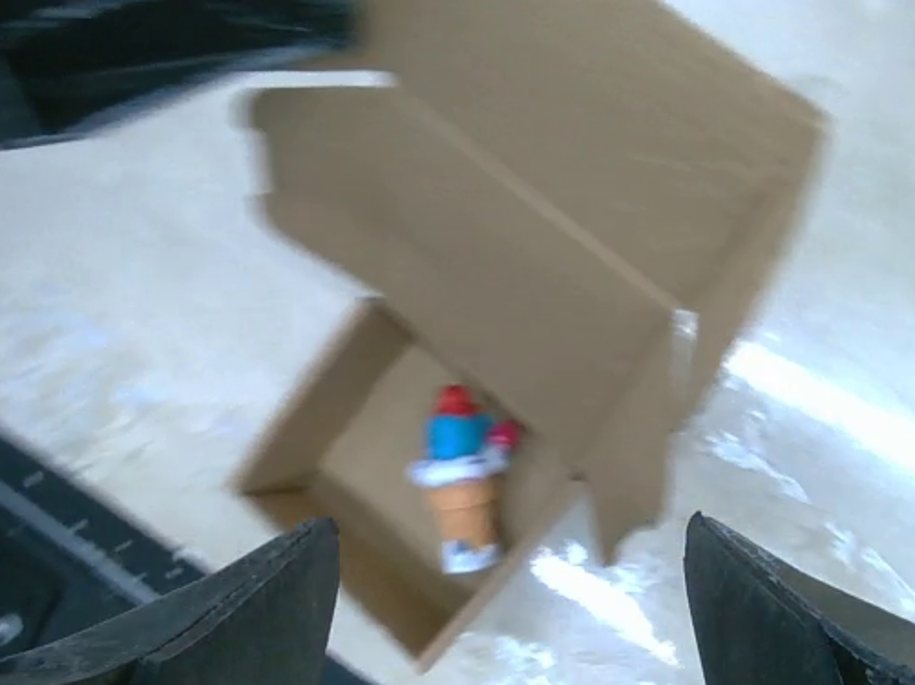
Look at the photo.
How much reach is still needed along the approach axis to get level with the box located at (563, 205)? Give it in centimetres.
About 8.1 centimetres.
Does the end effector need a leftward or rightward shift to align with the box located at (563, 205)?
Right.
